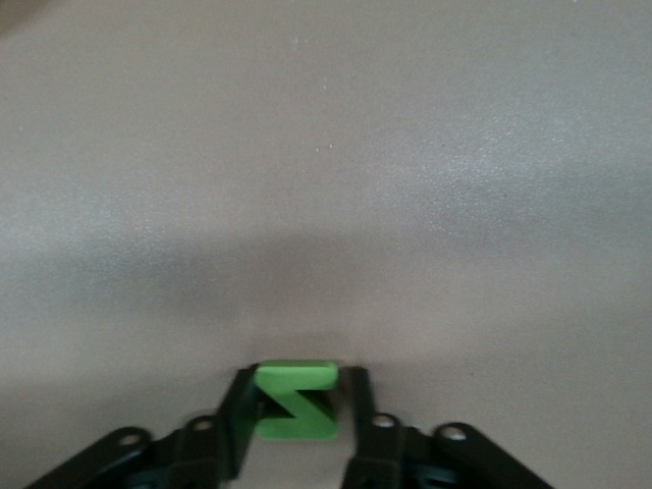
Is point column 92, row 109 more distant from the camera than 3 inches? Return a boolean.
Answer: True
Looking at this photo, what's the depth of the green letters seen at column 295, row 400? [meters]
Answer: About 0.151 meters
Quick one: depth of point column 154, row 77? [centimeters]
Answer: About 15.6 centimeters
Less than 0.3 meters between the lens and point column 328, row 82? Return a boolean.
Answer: True
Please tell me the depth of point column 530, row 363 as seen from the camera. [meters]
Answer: About 0.157 meters
